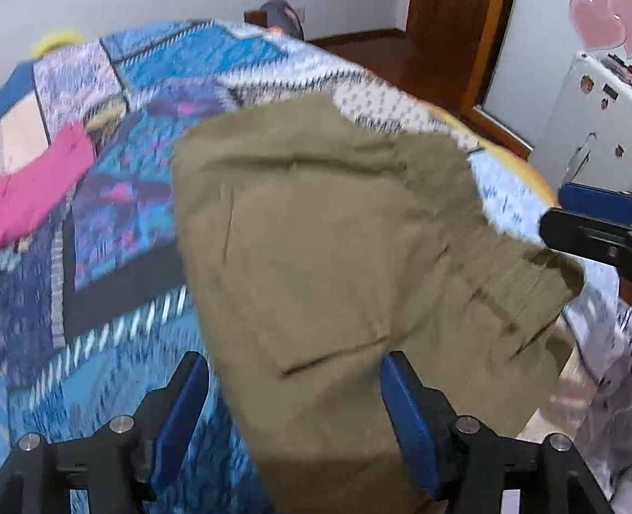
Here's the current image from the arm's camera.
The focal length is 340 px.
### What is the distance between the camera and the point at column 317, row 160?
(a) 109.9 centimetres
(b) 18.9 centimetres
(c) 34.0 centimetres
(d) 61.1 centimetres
(b) 18.9 centimetres

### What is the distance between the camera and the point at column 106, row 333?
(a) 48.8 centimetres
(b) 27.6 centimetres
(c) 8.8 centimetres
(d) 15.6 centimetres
(d) 15.6 centimetres

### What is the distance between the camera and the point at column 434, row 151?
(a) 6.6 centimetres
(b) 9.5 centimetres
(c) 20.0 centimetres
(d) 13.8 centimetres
(c) 20.0 centimetres

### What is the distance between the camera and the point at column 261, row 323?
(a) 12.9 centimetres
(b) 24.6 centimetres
(a) 12.9 centimetres

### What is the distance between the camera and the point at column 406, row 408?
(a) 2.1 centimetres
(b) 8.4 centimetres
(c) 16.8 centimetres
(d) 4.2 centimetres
(b) 8.4 centimetres

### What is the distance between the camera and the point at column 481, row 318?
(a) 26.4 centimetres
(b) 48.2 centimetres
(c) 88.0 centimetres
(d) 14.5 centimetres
(d) 14.5 centimetres

